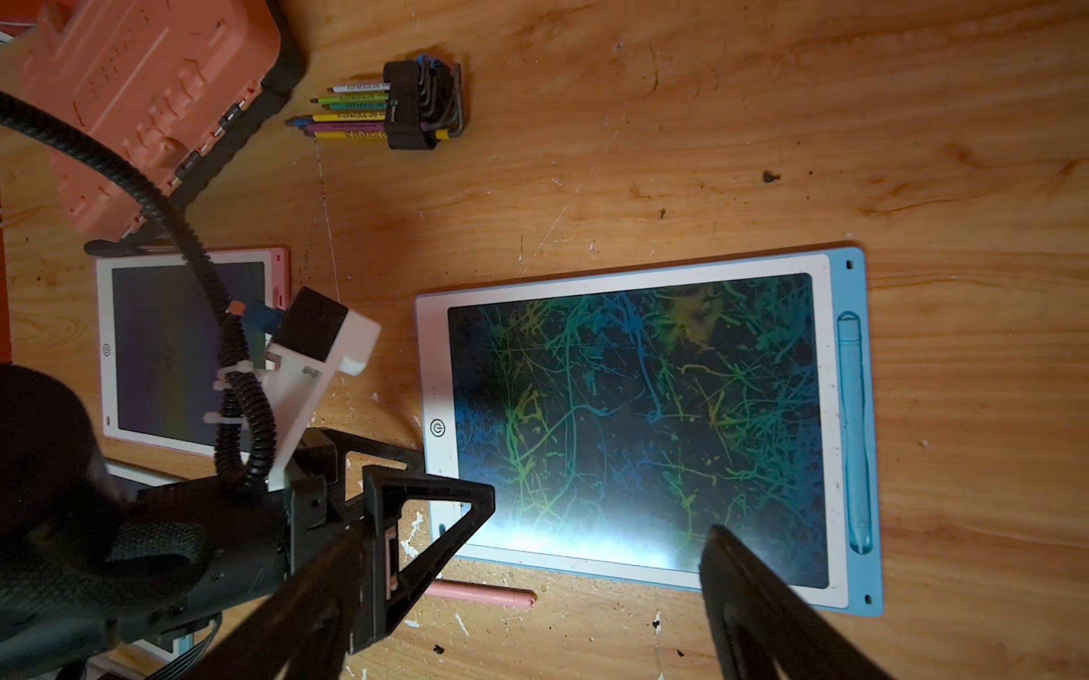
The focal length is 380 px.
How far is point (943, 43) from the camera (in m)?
0.191
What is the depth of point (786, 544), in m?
0.221
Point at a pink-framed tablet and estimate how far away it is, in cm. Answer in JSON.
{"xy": [153, 364], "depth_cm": 40.9}
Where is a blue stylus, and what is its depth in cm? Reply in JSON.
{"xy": [854, 429], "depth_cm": 20.7}
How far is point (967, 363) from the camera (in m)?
0.192
